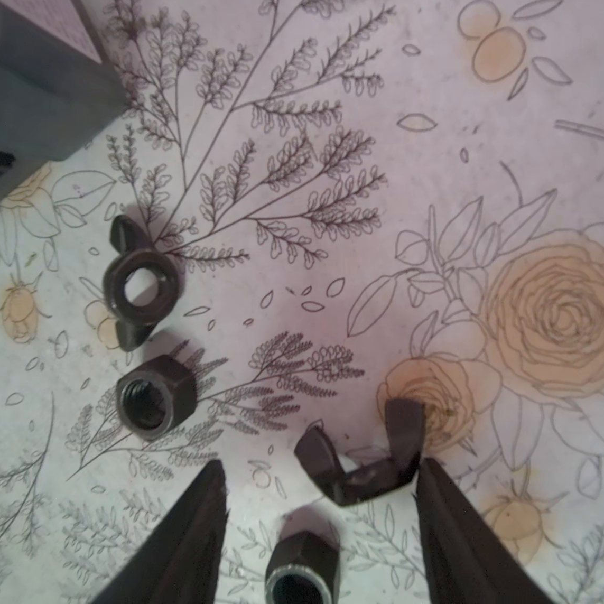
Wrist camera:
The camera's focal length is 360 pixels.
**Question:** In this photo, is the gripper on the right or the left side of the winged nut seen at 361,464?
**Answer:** left

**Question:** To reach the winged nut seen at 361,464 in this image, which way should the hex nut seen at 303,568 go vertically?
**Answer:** up

